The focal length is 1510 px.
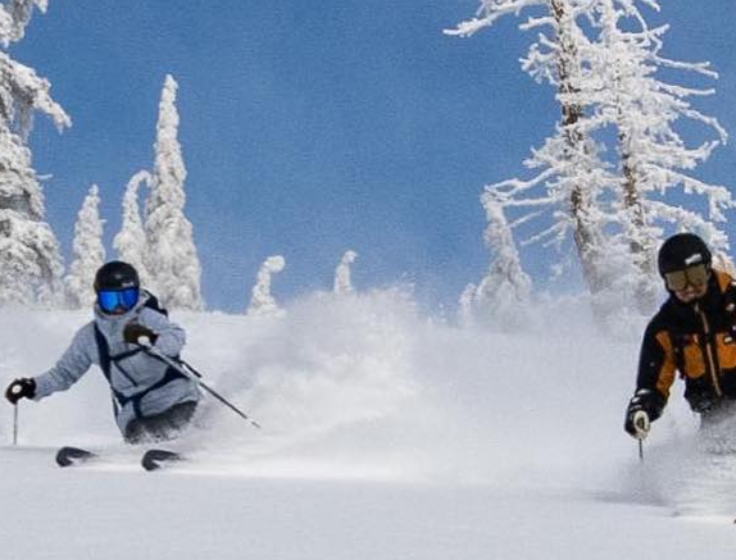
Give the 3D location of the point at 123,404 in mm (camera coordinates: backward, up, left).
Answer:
(-11316, -939, 1851)

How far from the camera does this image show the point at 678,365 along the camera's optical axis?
8539mm

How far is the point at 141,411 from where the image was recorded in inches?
442

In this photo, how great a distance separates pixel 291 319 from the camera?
1261 centimetres

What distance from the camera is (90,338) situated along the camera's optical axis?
11.4 m

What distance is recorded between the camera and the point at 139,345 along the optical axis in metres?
10.9

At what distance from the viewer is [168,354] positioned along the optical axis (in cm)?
1116

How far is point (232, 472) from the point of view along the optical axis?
31.4 ft

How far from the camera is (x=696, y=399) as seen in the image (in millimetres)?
8472

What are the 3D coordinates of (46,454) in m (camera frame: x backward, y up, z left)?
(-10.52, -1.24, 2.28)

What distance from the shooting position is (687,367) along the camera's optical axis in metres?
8.50
